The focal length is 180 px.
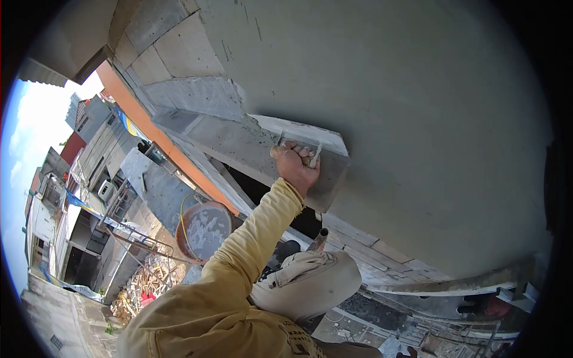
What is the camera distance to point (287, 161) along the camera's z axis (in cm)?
35.6

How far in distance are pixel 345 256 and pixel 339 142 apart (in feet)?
0.844

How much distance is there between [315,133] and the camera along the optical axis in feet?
1.188

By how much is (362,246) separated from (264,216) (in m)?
0.785

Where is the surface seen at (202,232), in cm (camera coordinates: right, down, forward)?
(-31.5, 18.4, 69.5)

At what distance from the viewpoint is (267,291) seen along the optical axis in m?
0.390

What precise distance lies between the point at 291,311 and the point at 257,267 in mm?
184

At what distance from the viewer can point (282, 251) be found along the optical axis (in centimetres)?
70.7

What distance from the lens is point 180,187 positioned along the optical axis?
106.6 centimetres

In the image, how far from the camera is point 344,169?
0.420 m

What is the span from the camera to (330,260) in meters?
0.376

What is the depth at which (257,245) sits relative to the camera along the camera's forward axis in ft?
1.007

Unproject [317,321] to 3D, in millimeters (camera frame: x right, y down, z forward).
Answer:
(148, 521, 562)

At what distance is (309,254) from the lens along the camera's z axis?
42.2 centimetres

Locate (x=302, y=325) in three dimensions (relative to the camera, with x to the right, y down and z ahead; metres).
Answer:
(0.094, 0.544, 0.571)

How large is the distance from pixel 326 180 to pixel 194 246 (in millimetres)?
589
